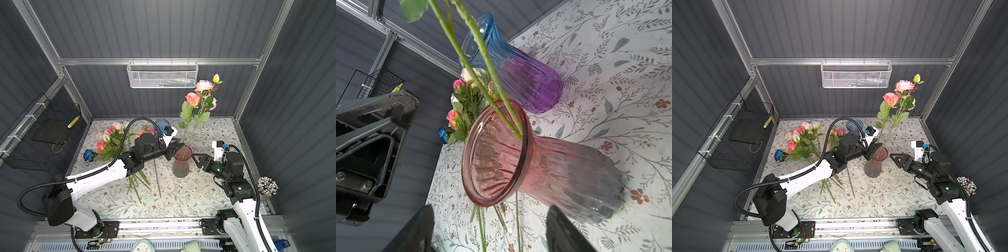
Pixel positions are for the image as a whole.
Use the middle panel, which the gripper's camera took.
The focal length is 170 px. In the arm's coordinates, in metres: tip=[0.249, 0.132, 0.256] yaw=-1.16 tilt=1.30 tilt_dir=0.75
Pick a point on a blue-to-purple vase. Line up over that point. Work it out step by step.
Blue-to-purple vase: pixel (518, 72)
Spot straight below the gripper: (635, 241)
Offset right in the picture ≈ -0.041 m
Offset up in the picture ≈ 0.246 m
Picture right, in the arm's axes = (cos(yaw), sin(yaw)) = (cos(-1.16), sin(-1.16)) = (0.399, -0.917)
Picture up, in the arm's axes = (-sin(yaw), cos(yaw)) = (0.917, 0.399)
Move = offset right × picture right + offset up × picture up = -0.041 × (0.399, -0.917) + 0.246 × (0.917, 0.399) = (0.209, 0.136) m
New position = tip + move = (0.249, 0.132) + (0.209, 0.136) = (0.458, 0.268) m
Distance to move = √(0.209² + 0.136²) = 0.249 m
Lined up before moving (within 0.02 m)? 0.249 ≥ 0.02, so no
